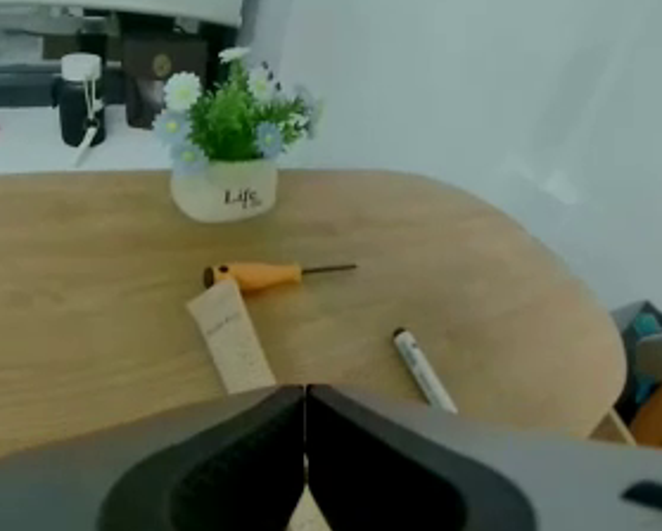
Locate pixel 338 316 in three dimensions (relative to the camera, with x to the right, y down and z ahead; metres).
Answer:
(0.007, 0.049, 0.347)

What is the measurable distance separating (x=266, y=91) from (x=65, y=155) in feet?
1.409

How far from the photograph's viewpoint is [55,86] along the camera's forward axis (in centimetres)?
45.3

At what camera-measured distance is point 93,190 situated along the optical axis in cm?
36.4

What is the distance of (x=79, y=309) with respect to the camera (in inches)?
10.16

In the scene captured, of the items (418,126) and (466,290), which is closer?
(466,290)

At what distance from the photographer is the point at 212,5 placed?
0.506m

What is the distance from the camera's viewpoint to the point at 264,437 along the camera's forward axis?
90 mm

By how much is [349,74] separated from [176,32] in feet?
1.150

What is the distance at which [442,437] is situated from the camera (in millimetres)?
81

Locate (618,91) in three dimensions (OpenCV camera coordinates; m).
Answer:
(0.923, -0.507, 0.893)

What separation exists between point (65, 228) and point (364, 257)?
333 mm

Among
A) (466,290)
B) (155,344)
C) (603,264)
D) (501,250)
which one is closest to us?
(155,344)

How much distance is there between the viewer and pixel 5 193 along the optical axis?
1.016 ft

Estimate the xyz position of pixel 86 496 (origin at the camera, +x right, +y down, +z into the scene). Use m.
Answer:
(-0.041, 0.043, 0.051)

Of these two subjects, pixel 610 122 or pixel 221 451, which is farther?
pixel 610 122

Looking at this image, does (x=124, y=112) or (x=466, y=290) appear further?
(x=124, y=112)

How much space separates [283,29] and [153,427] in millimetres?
605

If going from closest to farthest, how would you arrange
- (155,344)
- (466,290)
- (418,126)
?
(155,344), (466,290), (418,126)

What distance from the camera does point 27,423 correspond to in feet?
0.608

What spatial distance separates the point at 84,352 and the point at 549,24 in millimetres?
1194

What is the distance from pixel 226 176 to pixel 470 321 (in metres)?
0.311

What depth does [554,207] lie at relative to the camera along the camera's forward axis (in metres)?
1.172
